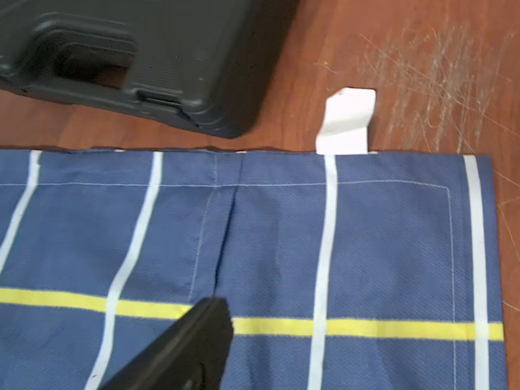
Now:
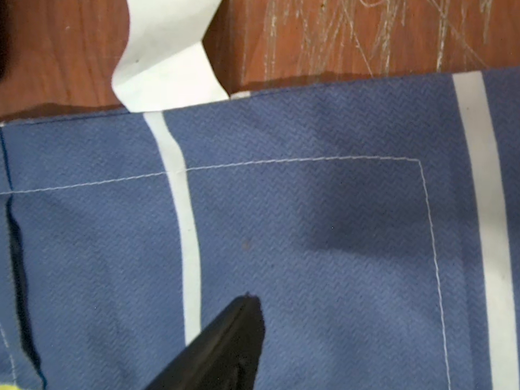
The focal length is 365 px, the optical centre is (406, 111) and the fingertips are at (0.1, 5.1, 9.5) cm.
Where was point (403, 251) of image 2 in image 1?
[437, 226]
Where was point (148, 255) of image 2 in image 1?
[304, 225]
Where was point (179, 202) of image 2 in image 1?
[329, 199]
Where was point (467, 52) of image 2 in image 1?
[469, 149]
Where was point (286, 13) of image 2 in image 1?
[397, 124]
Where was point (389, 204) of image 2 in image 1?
[433, 205]
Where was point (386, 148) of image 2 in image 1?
[434, 181]
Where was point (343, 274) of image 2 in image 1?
[408, 236]
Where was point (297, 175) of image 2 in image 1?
[395, 187]
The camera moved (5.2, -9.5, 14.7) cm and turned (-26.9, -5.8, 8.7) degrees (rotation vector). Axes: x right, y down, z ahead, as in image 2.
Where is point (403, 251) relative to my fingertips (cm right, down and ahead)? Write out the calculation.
Match in image 1: (437, 226)
Lens distortion: small
Without the rotation = (437, 226) rotated by (26.9, 5.8, -8.7) degrees = (477, 43)
Disparity in y = 43 - 251 = -208 px
Pixels from centre = 43 - 111 = -68 px
Depth = (focal length * move down - pixels from centre * move ahead) / disparity = (365 * (-9.5) - (-68) * 14.7) / (-208) = (-3467.5 - (-999.6)) / (-208) = -2467.9 / (-208) = 11.9 cm
Right of the camera: about -0.1 cm
Down from the camera: about 4.2 cm
From the fingertips = (right, down, depth) - fingertips = (-0.1, 4.2, 11.9) - (0.1, 5.1, 9.5) = (-0.2, -0.9, 2.4) cm
Would closing now pinch that exact spot? no
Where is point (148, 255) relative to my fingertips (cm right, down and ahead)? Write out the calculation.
Match in image 1: (304, 225)
Lens distortion: small
Without the rotation = (304, 225) rotated by (26.9, 5.8, -8.7) degrees = (351, 60)
Disparity in x = 351 - 148 = 203 px
Pixels from centre = 351 - 406 = -55 px
Depth = (focal length * move right - pixels from centre * move ahead) / disparity = (365 * 5.2 - (-55) * 14.7) / 203 = (1898 - (-808.5)) / 203 = 2706.5 / 203 = 13.3 cm
Right of the camera: about -9.4 cm
Down from the camera: about 4.9 cm
From the fingertips = (right, down, depth) - fingertips = (-9.4, 4.9, 13.3) - (0.1, 5.1, 9.5) = (-9.5, -0.2, 3.8) cm
Would closing now pinch that exact spot? no
